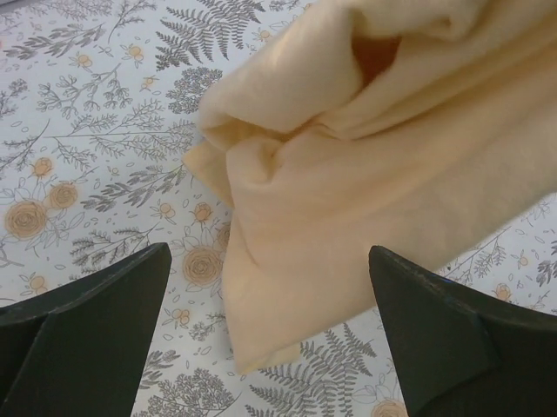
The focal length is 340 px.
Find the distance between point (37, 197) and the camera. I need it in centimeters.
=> ~34.3 cm
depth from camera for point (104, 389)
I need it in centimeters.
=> ~9.3 cm
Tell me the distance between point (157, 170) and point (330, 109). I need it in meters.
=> ~0.248 m
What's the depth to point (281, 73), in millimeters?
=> ~149 mm
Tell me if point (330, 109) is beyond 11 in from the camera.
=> nope
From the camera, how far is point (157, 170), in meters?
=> ~0.362 m
